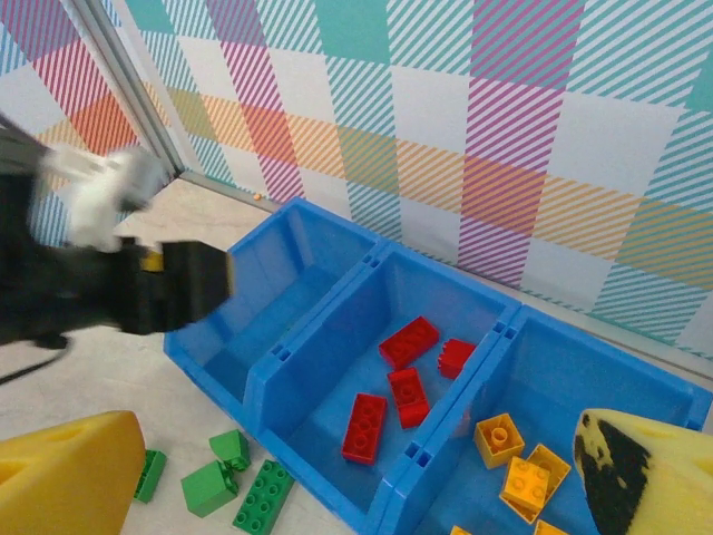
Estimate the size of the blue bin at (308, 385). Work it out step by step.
Physical span ≈ 24.5 cm
Edges: (296, 478), (436, 262)
Apparent span = √((436 - 296)² + (478 - 262)²) = 257 px
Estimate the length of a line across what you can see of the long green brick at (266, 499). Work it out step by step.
Physical span ≈ 3.4 cm
Edges: (249, 491), (281, 507)
Apparent span = √((281 - 249)² + (507 - 491)²) = 36 px
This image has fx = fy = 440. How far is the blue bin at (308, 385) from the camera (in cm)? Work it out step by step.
Depth = focal length · physical span / apparent span = 440 · 24.5 / 257 = 41.9 cm
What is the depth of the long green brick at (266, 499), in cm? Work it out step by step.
Depth = focal length · physical span / apparent span = 440 · 3.4 / 36 = 41.6 cm
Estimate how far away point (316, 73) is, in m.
0.518
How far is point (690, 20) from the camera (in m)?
0.300
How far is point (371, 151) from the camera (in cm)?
55.6
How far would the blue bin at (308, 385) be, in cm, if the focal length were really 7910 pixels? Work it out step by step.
Depth = focal length · physical span / apparent span = 7910 · 24.5 / 257 = 754.1 cm
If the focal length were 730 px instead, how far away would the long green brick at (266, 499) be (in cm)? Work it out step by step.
Depth = focal length · physical span / apparent span = 730 · 3.4 / 36 = 68.9 cm
